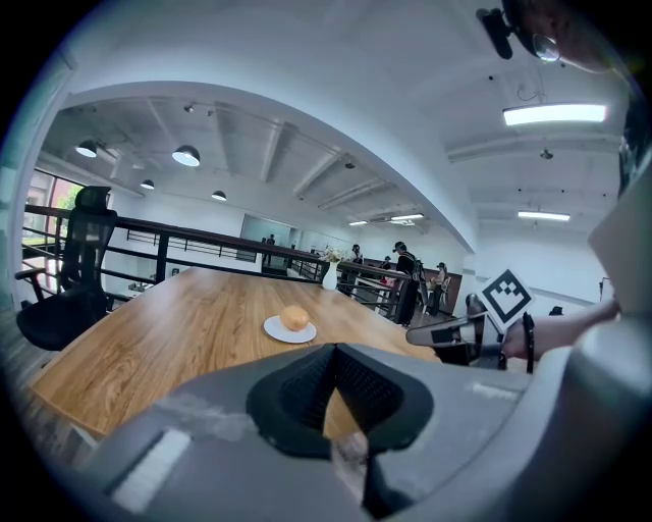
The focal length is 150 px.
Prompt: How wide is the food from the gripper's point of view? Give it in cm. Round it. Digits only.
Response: 8

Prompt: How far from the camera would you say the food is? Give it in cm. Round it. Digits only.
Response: 41

